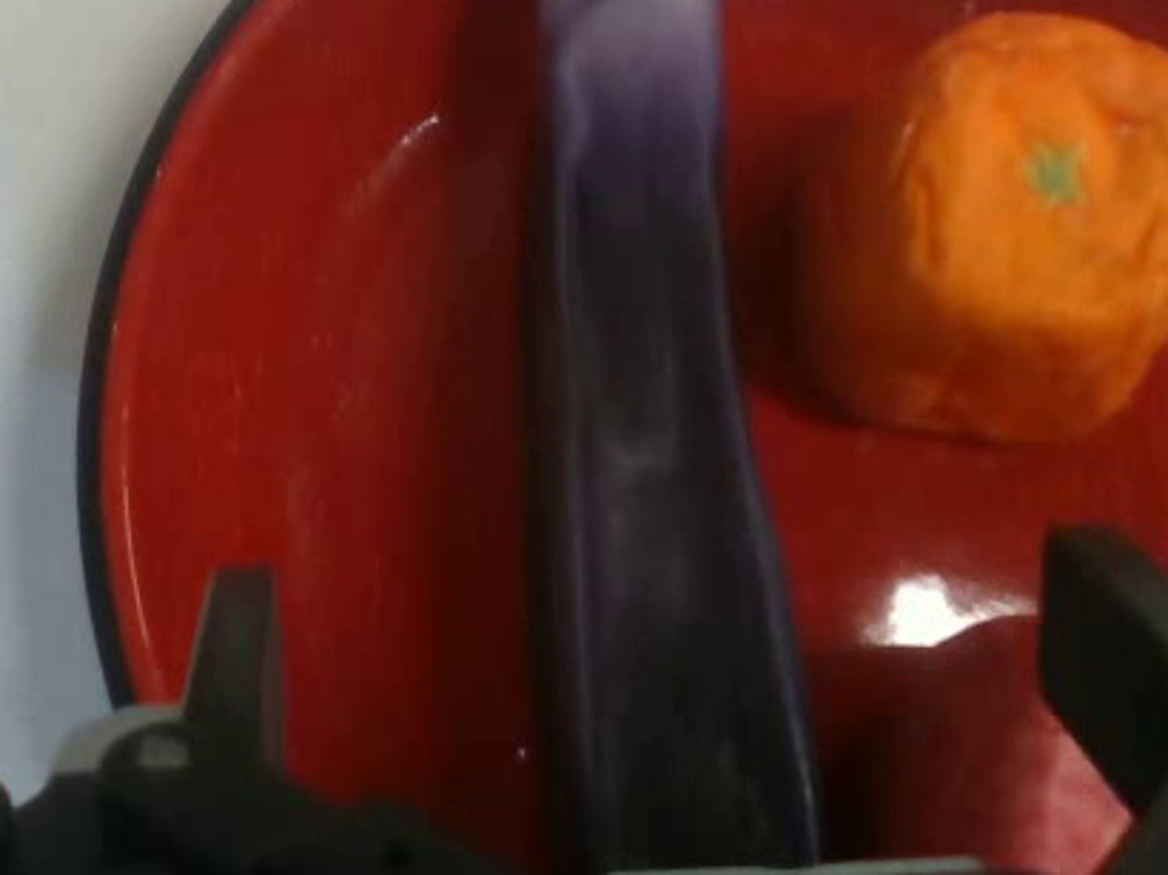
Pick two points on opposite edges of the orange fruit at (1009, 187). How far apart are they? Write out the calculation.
Physical size ≈ 6.9 cm
Edge pixels: (1002, 446), (1015, 12)
Size in the image = √((1015 - 1002)² + (446 - 12)²) = 434 px
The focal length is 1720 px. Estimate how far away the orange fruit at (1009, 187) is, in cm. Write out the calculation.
Depth = focal length × physical size / size in the image = 1720 × 6.9 / 434 = 27.3 cm
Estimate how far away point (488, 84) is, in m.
0.303
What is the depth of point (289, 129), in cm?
28.4
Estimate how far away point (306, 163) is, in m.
0.289
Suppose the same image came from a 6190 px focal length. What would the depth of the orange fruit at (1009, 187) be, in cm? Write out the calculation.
Depth = focal length × physical size / size in the image = 6190 × 6.9 / 434 = 98.4 cm
